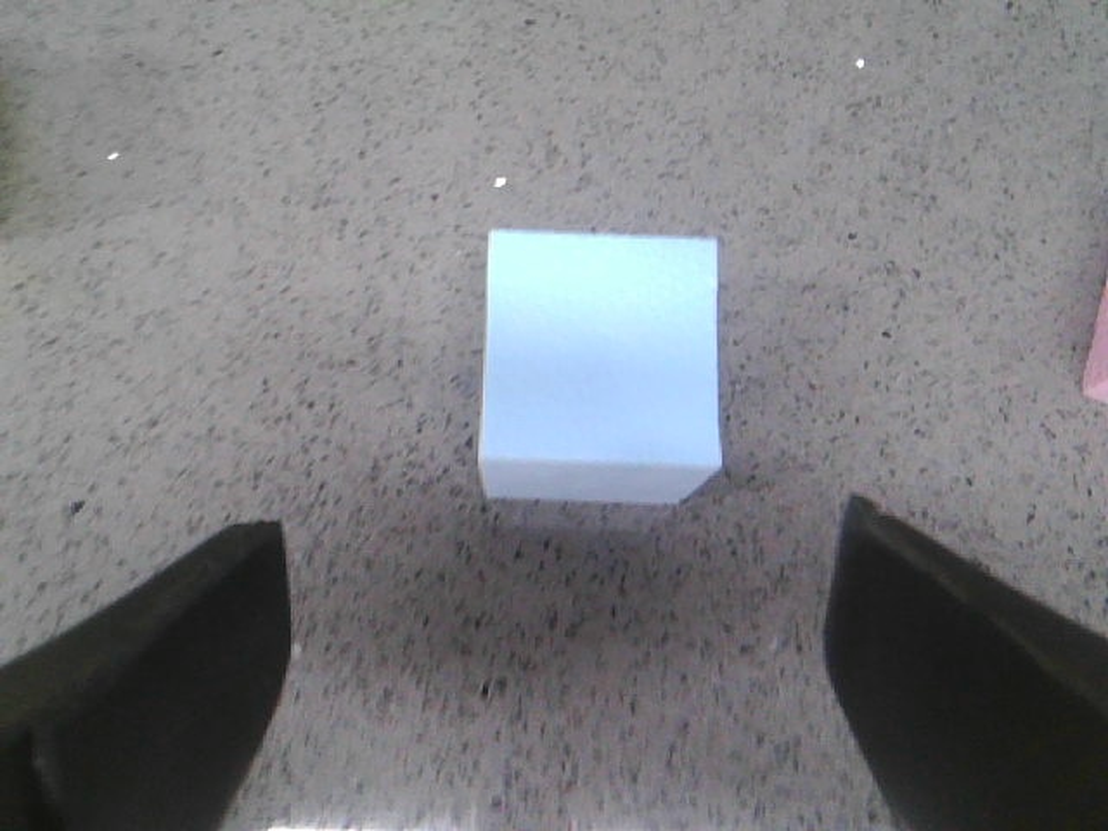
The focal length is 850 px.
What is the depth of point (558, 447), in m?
0.204
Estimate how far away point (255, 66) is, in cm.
30.8
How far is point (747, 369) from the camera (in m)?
0.277
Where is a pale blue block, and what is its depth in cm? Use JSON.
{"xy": [601, 364], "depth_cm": 21.1}
